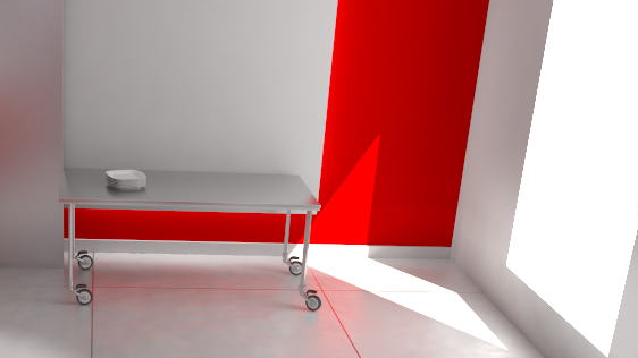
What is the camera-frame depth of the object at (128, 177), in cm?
614.7
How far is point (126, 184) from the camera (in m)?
6.149
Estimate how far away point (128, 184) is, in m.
6.153
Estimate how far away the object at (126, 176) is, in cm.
614.3
